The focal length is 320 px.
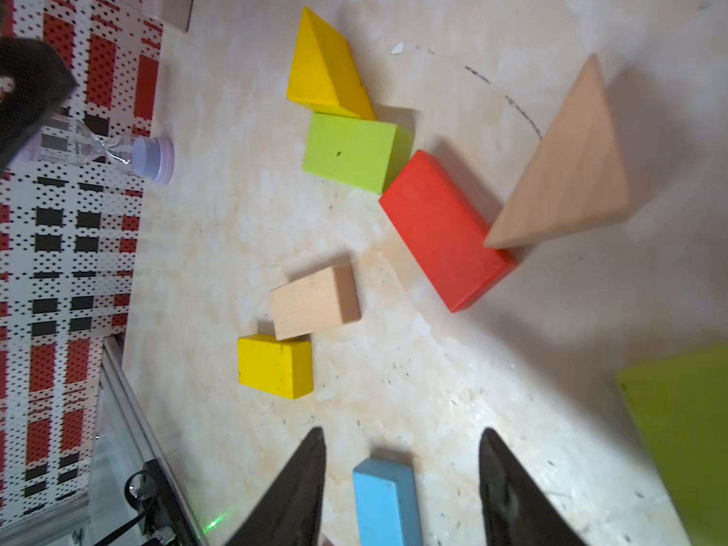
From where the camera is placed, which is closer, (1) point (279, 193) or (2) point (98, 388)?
(1) point (279, 193)

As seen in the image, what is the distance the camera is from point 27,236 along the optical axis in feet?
1.32

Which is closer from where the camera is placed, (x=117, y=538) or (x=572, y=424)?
(x=572, y=424)

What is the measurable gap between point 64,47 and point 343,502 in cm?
49.4

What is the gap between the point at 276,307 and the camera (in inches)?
7.94

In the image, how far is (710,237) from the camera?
8.4 cm

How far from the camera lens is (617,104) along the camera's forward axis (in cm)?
9.8

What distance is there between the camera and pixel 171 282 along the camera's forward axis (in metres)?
0.34

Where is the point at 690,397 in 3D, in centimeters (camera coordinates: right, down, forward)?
(8.9, 3.2, 7.8)

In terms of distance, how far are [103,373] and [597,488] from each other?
0.60 meters

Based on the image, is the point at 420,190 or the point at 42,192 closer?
the point at 420,190

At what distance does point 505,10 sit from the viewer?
0.12 m

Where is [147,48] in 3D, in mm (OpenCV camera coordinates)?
(-257, -252, 407)

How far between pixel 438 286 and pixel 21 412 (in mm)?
616

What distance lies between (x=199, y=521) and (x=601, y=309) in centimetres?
37.0

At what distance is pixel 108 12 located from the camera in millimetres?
375

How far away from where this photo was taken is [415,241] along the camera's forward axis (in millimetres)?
135

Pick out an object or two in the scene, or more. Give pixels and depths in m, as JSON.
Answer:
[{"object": "blue block", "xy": [386, 505], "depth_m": 0.149}]
